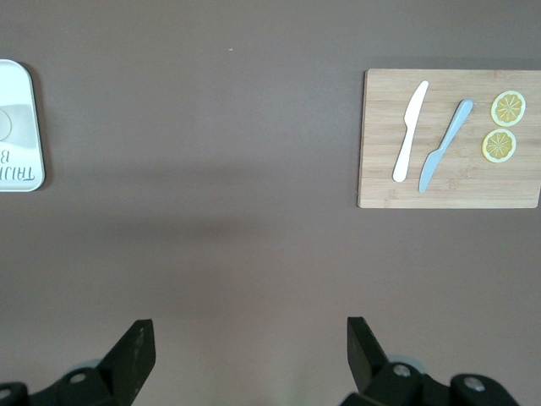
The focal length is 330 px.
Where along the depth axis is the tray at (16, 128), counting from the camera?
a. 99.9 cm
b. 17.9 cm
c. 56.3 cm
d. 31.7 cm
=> c
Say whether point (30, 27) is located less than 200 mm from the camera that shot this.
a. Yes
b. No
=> b
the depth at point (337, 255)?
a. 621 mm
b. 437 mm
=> a
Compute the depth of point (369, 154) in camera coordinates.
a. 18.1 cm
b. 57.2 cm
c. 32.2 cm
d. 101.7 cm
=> b
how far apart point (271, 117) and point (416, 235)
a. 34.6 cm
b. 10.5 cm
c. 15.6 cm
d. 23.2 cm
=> a
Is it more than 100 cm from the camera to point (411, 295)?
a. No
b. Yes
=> a
